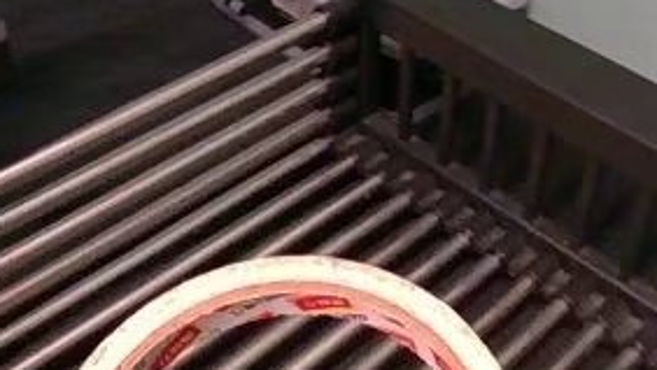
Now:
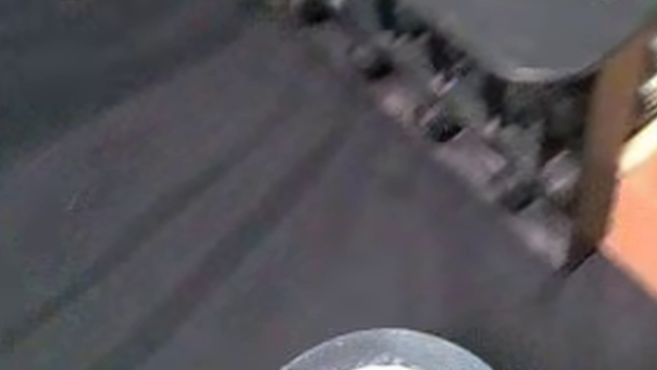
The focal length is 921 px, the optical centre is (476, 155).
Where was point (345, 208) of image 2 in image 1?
out of view
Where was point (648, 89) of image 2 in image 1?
out of view
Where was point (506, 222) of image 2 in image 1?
out of view
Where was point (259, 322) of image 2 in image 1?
out of view
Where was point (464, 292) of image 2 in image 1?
out of view
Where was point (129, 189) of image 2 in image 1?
out of view
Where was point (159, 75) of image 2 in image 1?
out of view
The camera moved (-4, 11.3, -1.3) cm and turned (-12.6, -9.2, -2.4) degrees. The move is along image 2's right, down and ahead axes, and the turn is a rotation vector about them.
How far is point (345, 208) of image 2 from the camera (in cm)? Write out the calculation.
Same point in image 1: out of view, so can't triangulate
Depth by eye: about 25.9 cm
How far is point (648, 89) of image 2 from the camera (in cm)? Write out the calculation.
Same point in image 1: out of view, so can't triangulate
Depth by eye: about 22.0 cm
